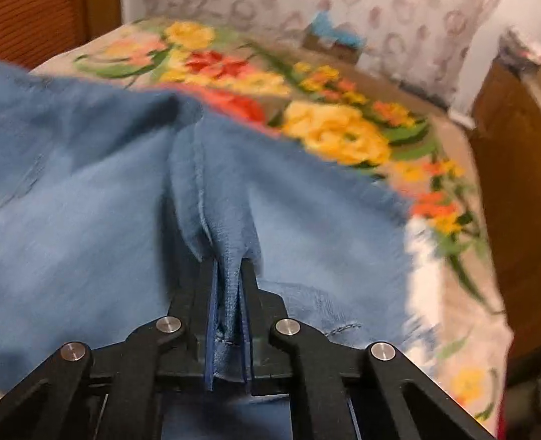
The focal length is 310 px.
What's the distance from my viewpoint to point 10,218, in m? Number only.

0.157

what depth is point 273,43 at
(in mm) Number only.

1106

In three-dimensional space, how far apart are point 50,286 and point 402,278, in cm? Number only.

23.6

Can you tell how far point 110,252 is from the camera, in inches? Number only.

6.6

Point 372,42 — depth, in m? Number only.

1.554

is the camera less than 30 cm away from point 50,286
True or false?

True.

